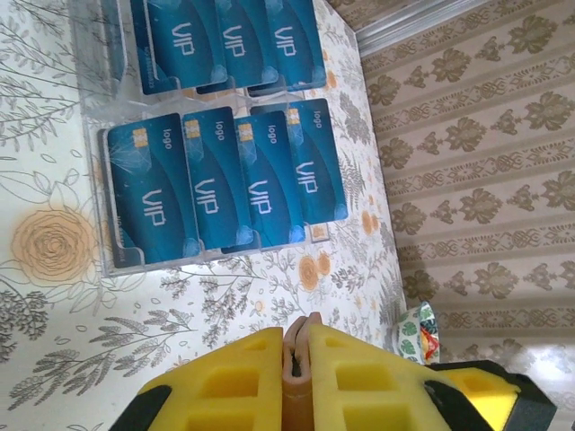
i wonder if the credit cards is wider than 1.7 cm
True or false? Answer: true
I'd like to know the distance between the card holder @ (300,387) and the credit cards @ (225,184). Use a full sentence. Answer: Taking depth into account, the card holder and the credit cards are 16.0 cm apart.
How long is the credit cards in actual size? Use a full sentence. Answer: The longest visible dimension of the credit cards is 8.6 cm.
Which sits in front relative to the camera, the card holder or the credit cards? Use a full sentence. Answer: Between the card holder and the credit cards, the one closer to the camera is the card holder.
